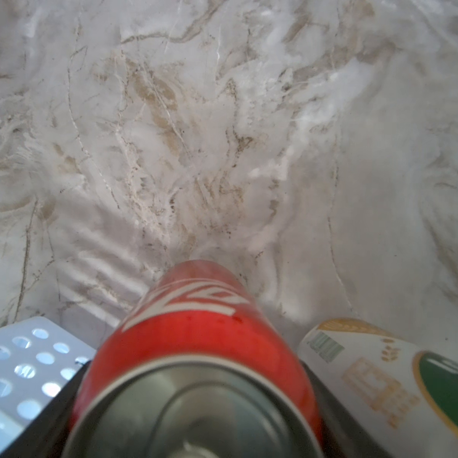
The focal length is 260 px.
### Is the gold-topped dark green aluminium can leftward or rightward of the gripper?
It's right for the gold-topped dark green aluminium can.

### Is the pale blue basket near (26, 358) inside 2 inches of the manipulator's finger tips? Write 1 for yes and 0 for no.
0

